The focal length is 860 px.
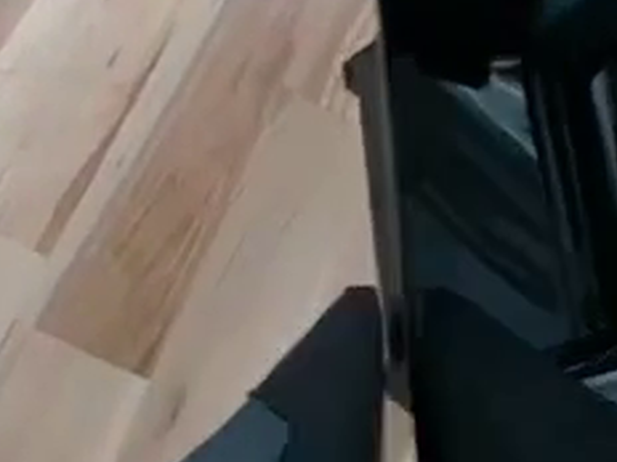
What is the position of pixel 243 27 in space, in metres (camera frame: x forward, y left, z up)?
(0.324, 0.024, 0.077)

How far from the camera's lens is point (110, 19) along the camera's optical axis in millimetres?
305

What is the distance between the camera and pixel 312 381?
0.256 feet

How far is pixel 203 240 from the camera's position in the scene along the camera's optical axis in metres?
0.290

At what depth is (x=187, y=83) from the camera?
30.8 cm

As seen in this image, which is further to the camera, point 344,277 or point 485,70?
point 344,277

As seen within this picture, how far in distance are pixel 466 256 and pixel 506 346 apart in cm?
3.5

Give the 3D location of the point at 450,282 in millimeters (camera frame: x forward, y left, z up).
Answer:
(120, -20, -7)

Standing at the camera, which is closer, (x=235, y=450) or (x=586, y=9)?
(x=235, y=450)

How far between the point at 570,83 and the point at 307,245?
183mm

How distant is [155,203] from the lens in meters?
0.288

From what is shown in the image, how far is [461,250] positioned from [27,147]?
196 millimetres

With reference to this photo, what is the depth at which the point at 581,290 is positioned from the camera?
12.6 cm

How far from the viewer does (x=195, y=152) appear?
299 millimetres

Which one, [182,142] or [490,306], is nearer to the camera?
[490,306]

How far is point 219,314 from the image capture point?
0.930 feet

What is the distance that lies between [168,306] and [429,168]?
0.172 m

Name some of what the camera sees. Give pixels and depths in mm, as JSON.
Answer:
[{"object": "small plate", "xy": [527, 205], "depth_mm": 125}]
